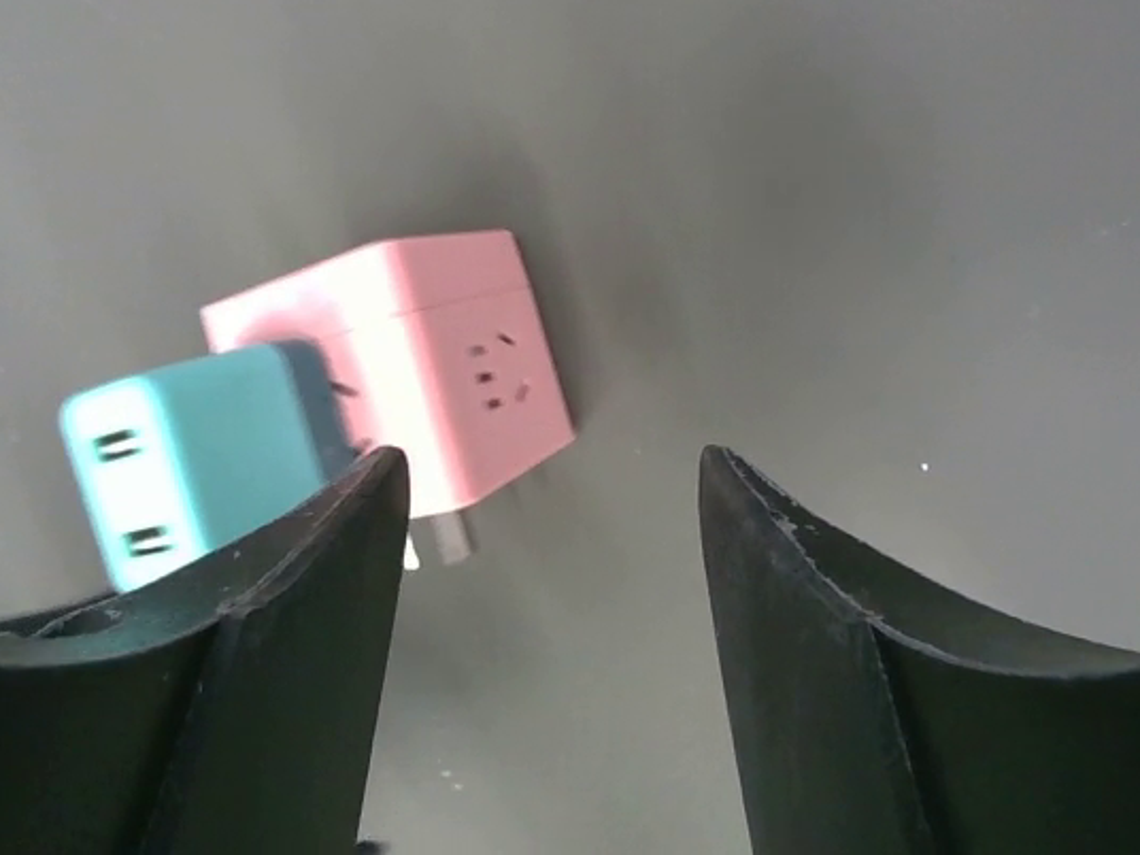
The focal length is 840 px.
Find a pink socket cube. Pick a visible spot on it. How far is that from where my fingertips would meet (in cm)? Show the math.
Where the fingertips would meet: at (553, 465), depth ≈ 14.9 cm
Pink socket cube: at (426, 324), depth ≈ 17.8 cm
Ahead = object depth - fingertip depth = 17.8 - 14.9 = 2.9 cm
Right of the fingertips ≈ -2.8 cm
Down from the fingertips ≈ -2.6 cm
Total distance = sqrt(ahead^2 + right^2 + down^2) = sqrt(2.9^2 + (-2.8)^2 + (-2.6)^2) = 4.8 cm
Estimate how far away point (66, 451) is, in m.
0.320
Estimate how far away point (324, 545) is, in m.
0.096
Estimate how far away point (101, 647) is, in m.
0.064
